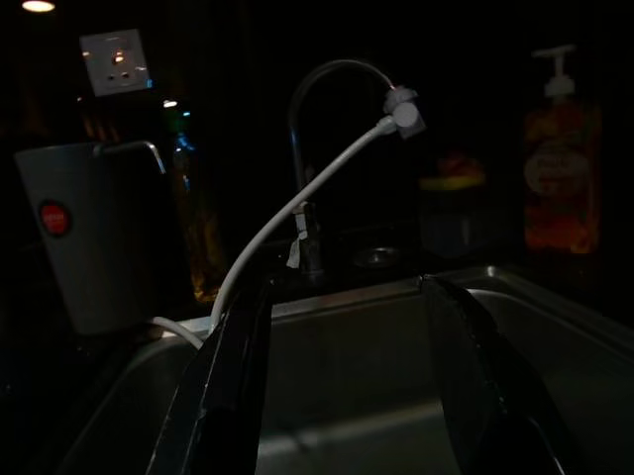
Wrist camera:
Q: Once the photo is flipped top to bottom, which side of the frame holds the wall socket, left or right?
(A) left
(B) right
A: A
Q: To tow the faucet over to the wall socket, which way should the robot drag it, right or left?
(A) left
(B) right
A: A
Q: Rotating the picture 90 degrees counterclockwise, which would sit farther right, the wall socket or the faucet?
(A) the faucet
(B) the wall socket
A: A
